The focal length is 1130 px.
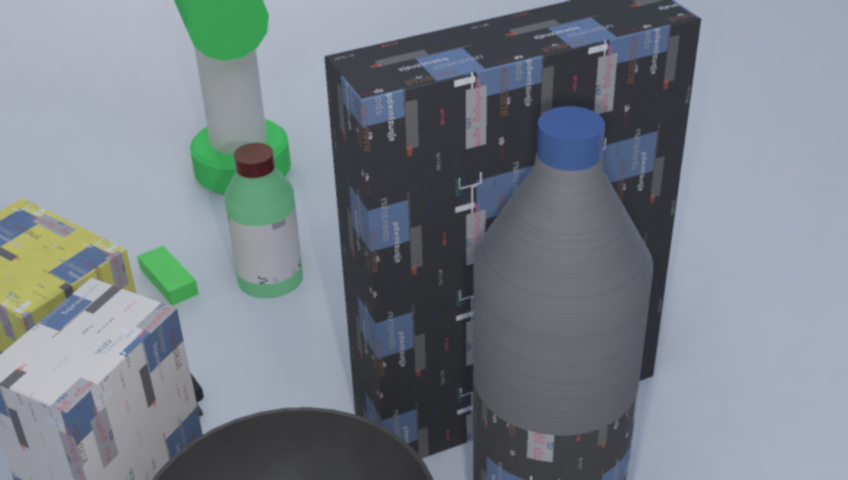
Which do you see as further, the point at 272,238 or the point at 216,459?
the point at 272,238

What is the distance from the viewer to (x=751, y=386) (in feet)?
2.658

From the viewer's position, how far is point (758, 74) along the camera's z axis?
1175 millimetres

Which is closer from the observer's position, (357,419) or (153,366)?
(153,366)

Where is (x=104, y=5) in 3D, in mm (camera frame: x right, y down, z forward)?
(-382, -280, 1348)

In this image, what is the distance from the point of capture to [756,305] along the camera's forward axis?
0.881 metres

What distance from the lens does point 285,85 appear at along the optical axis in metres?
1.181

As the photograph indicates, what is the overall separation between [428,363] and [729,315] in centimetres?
28.3

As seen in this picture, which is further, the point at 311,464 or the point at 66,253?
the point at 66,253

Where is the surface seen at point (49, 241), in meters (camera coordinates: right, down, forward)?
(-0.268, 0.001, 0.807)

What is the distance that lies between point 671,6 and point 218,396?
16.34 inches

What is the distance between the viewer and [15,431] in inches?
24.38

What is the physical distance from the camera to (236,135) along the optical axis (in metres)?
0.999

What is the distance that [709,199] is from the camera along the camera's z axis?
99.7 cm

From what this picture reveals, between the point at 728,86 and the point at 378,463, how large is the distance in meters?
0.640

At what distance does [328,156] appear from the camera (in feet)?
3.506

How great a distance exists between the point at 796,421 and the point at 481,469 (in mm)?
278
